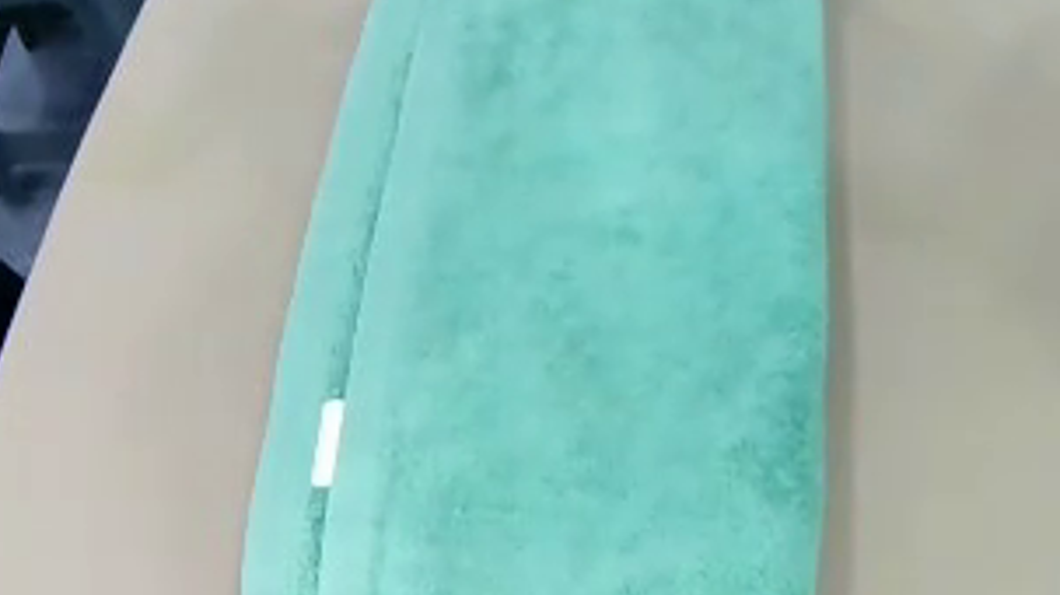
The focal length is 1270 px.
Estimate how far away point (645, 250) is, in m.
0.45
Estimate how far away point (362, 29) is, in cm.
49.7
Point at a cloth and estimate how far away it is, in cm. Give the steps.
Position in the image: (557, 323)
Edge pixels: (306, 246), (823, 278)
Span in the image = √((823 − 306)² + (278 − 246)²) = 518 px
True span ≈ 18.5 cm
Distance from the camera = focal length × true span ÷ span in the image = 1270 × 18.5 ÷ 518 = 45.4 cm
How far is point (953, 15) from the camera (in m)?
0.52
